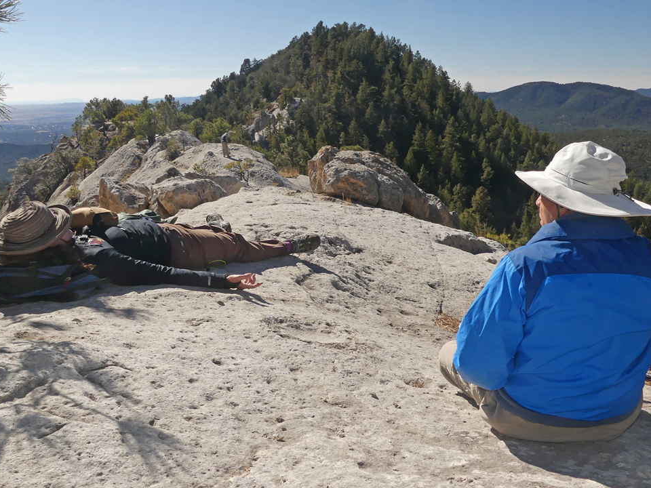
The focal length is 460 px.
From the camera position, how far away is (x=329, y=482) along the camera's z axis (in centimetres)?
194

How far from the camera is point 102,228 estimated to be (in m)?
4.31

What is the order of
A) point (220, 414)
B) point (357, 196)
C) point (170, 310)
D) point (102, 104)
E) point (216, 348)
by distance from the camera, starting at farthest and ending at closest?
point (102, 104) → point (357, 196) → point (170, 310) → point (216, 348) → point (220, 414)

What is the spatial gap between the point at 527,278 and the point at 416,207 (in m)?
10.1

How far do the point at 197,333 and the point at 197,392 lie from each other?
2.40 feet

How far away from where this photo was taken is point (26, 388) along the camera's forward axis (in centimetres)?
241

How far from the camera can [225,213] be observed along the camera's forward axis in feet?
23.9

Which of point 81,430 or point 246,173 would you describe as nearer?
point 81,430

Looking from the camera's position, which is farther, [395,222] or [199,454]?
[395,222]

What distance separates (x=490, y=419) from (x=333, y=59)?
56.1 m

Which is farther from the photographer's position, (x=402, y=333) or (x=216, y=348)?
(x=402, y=333)

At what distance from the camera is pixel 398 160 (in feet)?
147

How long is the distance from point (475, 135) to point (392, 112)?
939 centimetres

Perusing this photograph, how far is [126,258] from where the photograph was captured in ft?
13.0

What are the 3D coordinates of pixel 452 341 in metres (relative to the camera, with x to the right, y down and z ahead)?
(0.83, 0.64, 2.99)

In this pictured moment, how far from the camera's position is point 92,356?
276 cm

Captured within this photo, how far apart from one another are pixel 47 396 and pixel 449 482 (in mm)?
2000

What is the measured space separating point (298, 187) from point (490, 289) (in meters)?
11.0

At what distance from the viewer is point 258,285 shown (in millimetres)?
4229

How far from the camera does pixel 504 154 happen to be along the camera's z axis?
4794cm

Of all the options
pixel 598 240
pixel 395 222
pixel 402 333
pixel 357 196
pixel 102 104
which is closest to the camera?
pixel 598 240

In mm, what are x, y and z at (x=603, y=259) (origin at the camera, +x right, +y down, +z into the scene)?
(1215, 66, 1972)

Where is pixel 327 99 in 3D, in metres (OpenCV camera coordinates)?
(0.19, -14.32, 45.41)
